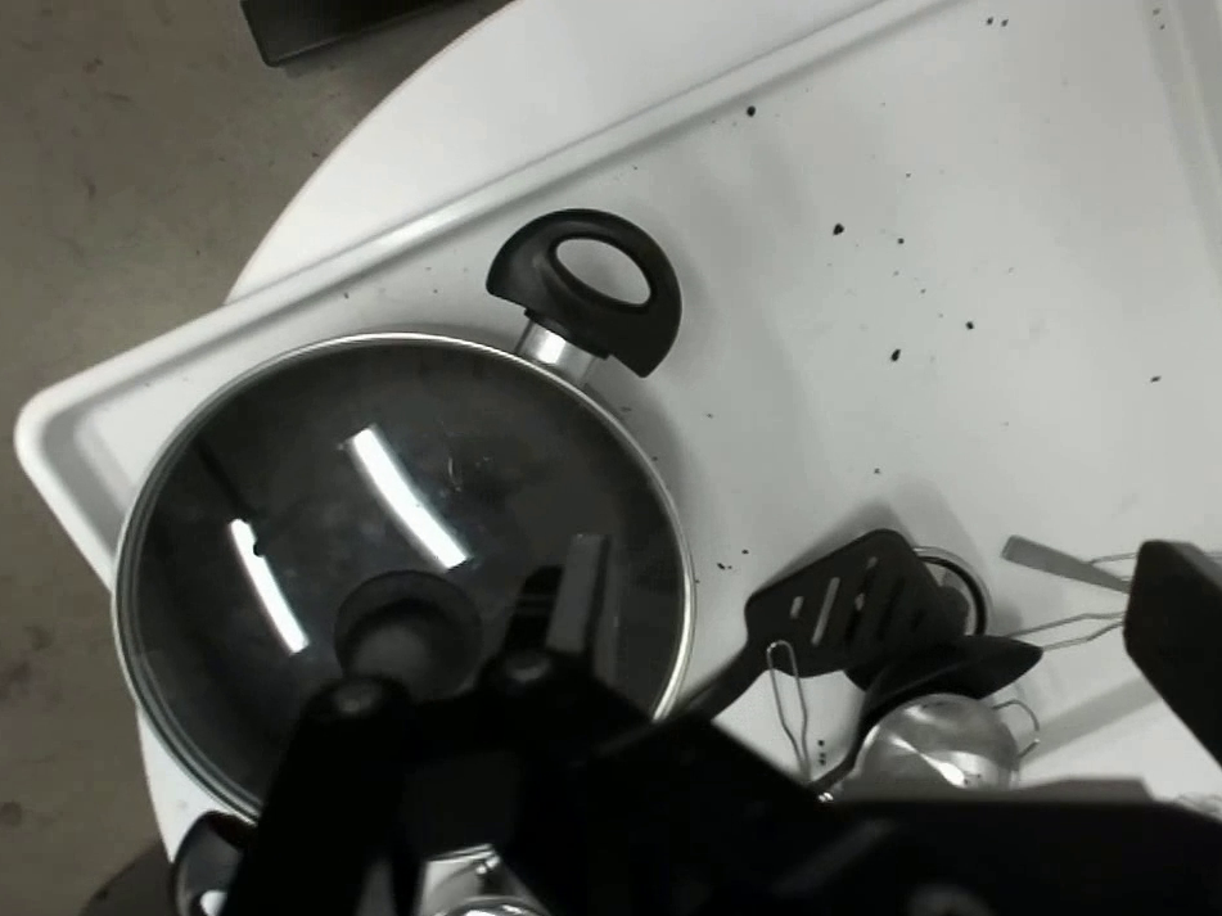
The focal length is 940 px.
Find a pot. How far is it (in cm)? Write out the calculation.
Position in the image: (407, 458)
Edges: (116, 587), (646, 454)
Size in pixels = sqrt((646 - 116)**2 + (587 - 454)**2) = 546 px
Actual size ~ 25.3 cm
Distance from the camera = focal length * actual size / size in pixels = 940 * 25.3 / 546 = 43.6 cm
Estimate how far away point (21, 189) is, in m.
1.16
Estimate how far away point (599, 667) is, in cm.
12.4
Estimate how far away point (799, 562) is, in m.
0.55
